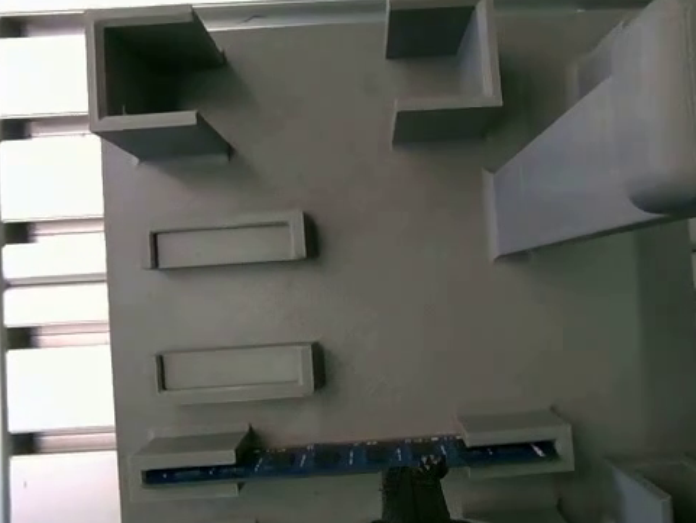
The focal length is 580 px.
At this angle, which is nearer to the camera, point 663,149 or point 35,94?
point 663,149

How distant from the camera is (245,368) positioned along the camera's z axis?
0.20 m

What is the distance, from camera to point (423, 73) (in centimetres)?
21.1

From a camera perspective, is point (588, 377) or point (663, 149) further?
point (588, 377)

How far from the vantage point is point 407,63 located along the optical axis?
0.21m

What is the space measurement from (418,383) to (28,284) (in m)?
0.15

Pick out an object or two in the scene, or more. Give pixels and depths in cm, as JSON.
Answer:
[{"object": "grey holder block", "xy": [407, 287], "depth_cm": 20.9}]

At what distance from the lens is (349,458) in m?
0.19

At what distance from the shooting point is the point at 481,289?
20.9cm

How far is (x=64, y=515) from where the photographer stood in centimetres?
21.7

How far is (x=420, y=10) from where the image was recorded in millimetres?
177

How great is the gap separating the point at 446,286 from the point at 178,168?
10.7cm

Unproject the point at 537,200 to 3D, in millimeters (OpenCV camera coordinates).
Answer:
(52, -17, 154)

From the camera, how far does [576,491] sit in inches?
8.10

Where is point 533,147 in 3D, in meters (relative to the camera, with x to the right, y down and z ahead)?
(0.051, -0.032, 0.156)

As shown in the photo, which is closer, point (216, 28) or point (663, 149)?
point (663, 149)

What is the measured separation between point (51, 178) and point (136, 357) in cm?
7.6
